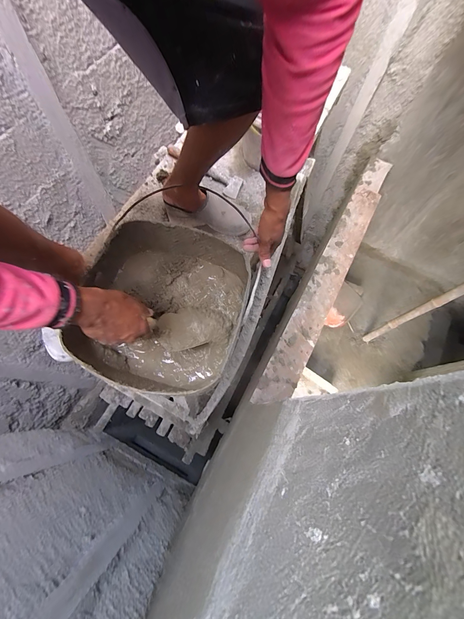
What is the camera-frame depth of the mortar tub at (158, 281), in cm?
57.7
